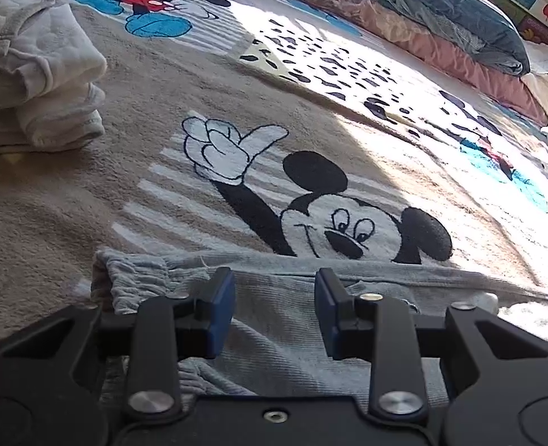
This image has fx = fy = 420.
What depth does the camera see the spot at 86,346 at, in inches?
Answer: 3.1
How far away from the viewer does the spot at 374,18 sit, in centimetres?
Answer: 95.7
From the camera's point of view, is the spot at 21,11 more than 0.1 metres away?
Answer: Yes.
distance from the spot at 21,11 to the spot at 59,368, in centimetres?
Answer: 28.1
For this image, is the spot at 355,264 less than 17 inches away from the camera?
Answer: Yes.
